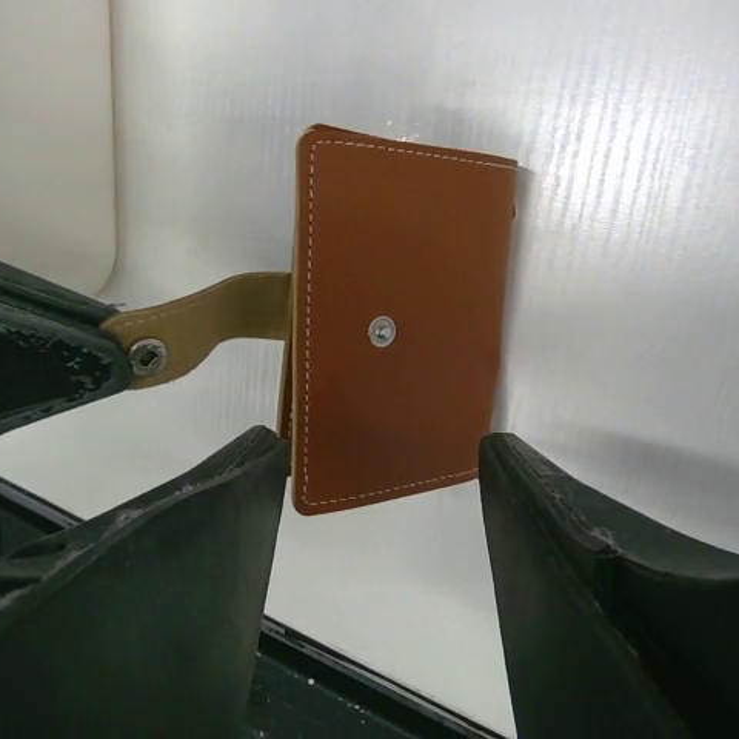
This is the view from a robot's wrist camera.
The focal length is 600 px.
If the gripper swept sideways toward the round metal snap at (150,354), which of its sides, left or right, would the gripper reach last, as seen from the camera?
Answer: left
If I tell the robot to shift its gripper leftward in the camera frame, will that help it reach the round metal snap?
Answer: yes
